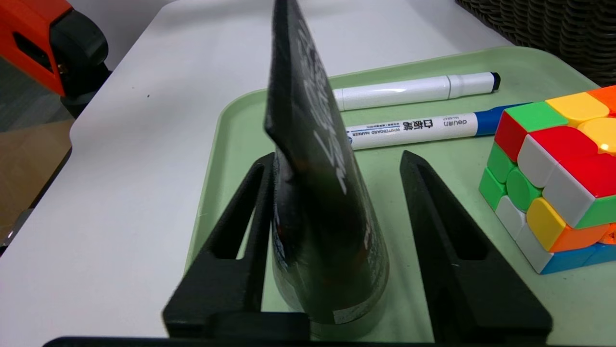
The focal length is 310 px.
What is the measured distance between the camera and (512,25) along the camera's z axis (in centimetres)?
28.6

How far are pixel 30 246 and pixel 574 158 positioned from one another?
295 mm

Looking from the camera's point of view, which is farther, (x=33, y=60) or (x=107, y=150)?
(x=33, y=60)

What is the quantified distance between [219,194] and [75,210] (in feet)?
0.333

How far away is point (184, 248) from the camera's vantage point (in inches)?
7.23

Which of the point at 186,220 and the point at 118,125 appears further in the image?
the point at 118,125

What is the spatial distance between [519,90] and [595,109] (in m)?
0.122

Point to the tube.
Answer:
[313, 144]

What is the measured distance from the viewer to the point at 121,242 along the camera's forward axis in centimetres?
19.1

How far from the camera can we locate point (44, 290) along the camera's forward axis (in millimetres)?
173

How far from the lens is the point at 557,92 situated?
0.797ft

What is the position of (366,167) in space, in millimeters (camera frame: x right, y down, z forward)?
(39, -7, 214)

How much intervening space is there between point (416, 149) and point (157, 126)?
0.708 ft

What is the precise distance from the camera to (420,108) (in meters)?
0.249

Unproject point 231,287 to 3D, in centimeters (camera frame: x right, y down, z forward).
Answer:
(-2.1, 2.9, 8.2)

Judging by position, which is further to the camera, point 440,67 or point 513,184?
point 440,67

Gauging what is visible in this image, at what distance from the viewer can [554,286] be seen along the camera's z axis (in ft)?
0.487

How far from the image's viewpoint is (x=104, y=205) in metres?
0.214
